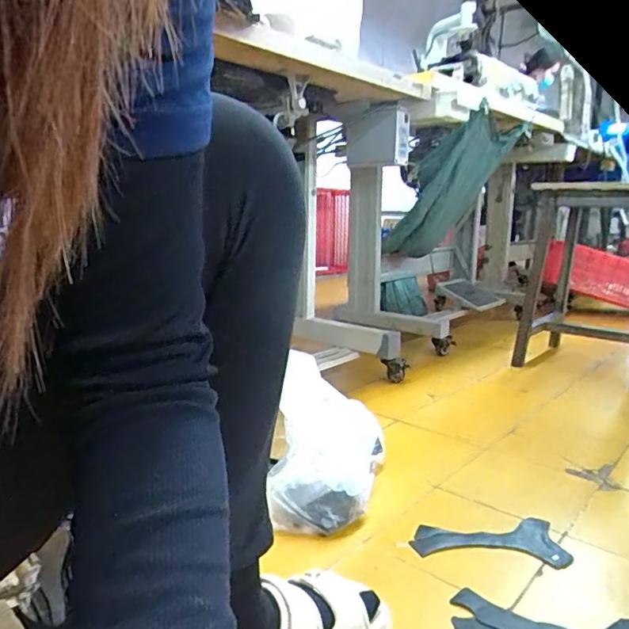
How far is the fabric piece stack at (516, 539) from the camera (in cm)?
74.2
